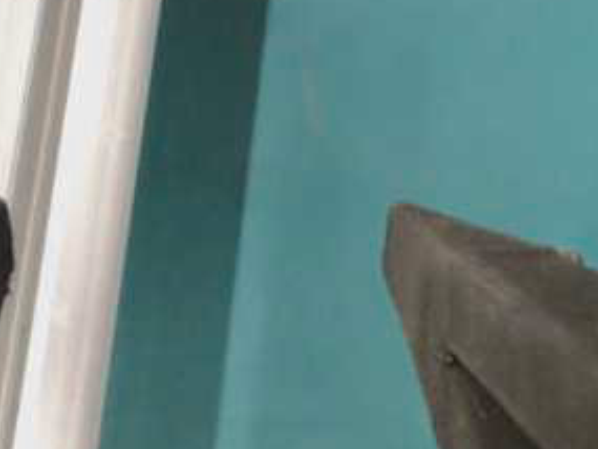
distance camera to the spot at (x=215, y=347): 23.3 cm.
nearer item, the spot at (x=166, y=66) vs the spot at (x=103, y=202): The spot at (x=103, y=202).
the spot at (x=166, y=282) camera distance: 23.4 cm.
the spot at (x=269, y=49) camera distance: 24.5 cm.
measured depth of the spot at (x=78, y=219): 20.5 cm.
